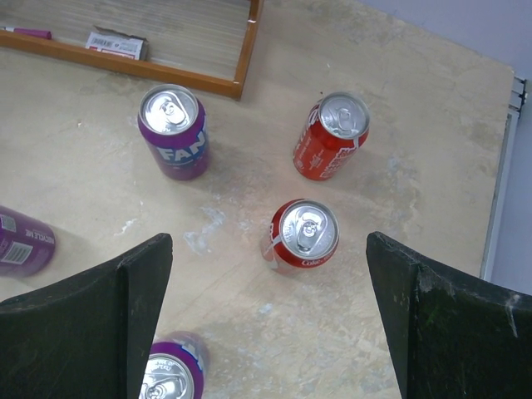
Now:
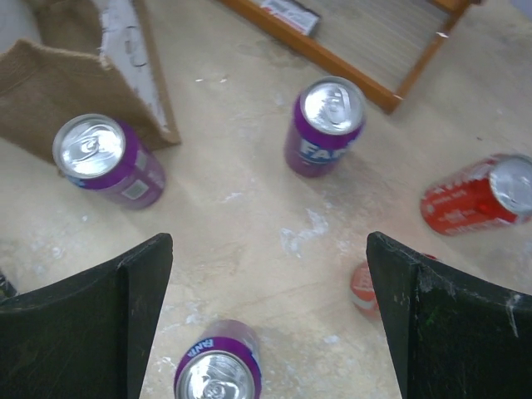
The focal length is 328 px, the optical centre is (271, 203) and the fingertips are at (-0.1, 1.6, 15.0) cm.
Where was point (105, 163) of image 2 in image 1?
out of view
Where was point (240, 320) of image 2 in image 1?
[179, 329]
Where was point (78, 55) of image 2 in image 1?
out of view
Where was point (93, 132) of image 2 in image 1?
out of view
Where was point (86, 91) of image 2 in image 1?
out of view
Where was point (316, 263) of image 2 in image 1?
[227, 250]
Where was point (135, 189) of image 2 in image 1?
[17, 252]
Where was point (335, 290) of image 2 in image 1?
[253, 265]
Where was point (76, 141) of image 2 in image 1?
out of view
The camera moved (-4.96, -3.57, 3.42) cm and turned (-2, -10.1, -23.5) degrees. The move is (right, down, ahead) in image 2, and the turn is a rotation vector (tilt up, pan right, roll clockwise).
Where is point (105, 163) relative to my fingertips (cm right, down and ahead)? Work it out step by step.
Match in image 1: out of view, so can't triangulate
Depth: about 25.5 cm
Right of the camera: about -13.1 cm
Down from the camera: about -3.2 cm
From the fingertips = (right, down, depth) - fingertips = (-13.1, -3.2, 25.5) - (-0.1, 1.6, 15.0) = (-13.0, -4.8, 10.5) cm
Would closing now pinch that exact spot? no
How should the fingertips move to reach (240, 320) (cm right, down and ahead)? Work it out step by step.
Match in image 1: (179, 329)
Lens distortion: small
With the camera's turn undone = (179, 329) rotated by (2, 10.1, 23.5) degrees = (201, 278)
Disparity in y = 278 - 320 = -42 px
Pixels from centre = 278 - 203 = 75 px
Depth = (focal length * move down - pixels from centre * move ahead) / disparity = (328 * (-3.57) - 75 * 3.42) / (-42) = (-1170.96 - 256.5) / (-42) = -1427.46 / (-42) = 34.0 cm
Right of the camera = (x - centre x) * depth / focal length = (240 - 271) * 34.0 / 328 = -3.2 cm
Down from the camera = (y - centre y) * depth / focal length = (320 - 203) * 34.0 / 328 = 12.1 cm
From the fingertips = (right, down, depth) - fingertips = (-3.2, 12.1, 34.0) - (-0.1, 1.6, 15.0) = (-3.1, 10.5, 19.0) cm
Would closing now pinch that exact spot? no
